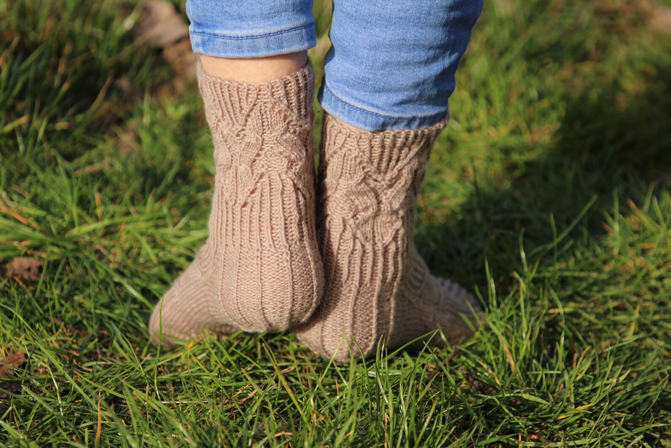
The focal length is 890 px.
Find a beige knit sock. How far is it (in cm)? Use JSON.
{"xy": [253, 216], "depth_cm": 65.7}
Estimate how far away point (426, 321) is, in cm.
78.3
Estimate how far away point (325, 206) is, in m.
0.700
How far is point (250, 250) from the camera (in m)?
0.662
